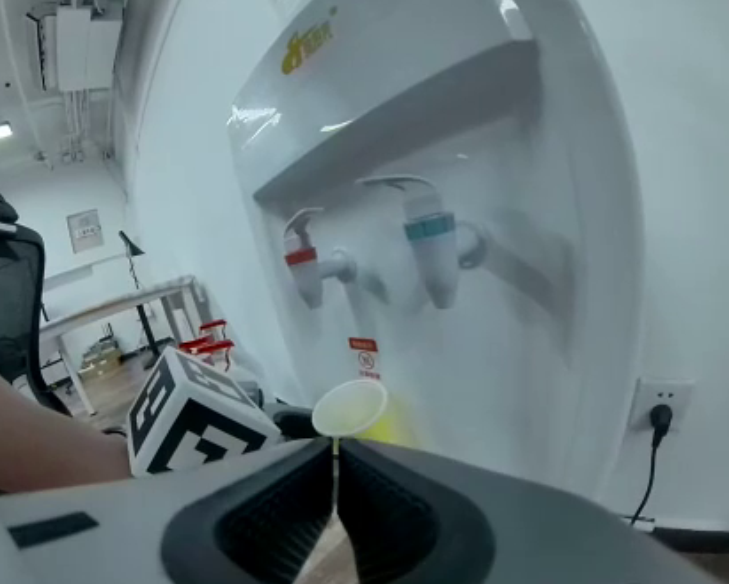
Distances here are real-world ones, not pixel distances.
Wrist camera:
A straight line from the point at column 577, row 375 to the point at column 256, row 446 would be 0.188 meters long.
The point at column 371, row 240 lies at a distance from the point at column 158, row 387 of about 0.172 meters.
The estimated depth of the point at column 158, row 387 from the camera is 0.128 meters.
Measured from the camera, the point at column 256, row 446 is 0.134 meters away.
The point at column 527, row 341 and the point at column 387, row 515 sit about 0.122 meters from each other.
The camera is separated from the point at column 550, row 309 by 0.128 meters.
